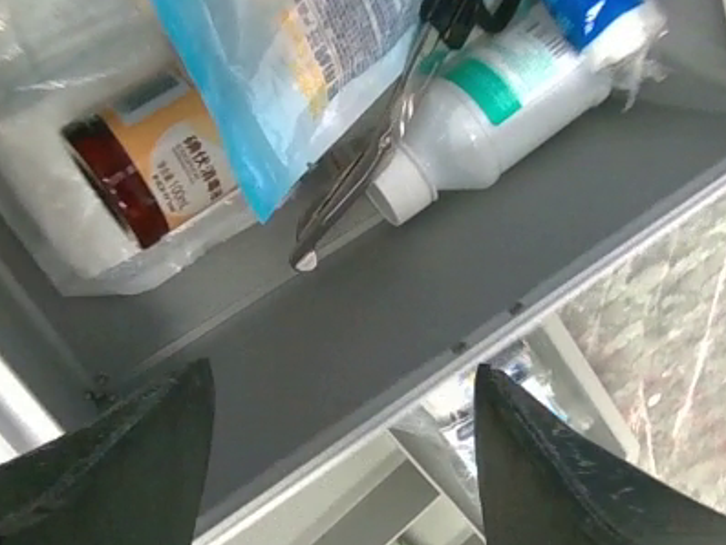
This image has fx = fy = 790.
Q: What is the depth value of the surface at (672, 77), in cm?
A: It's 28.1 centimeters away.
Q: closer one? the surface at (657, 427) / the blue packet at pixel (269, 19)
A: The blue packet at pixel (269, 19) sits closer.
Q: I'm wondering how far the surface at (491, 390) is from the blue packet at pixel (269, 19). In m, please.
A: Looks like 0.142 meters.
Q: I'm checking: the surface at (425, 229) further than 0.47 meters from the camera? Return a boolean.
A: false
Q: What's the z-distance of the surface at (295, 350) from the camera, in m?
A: Depth: 0.273 meters.
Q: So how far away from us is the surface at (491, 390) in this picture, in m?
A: Maybe 0.131 meters.
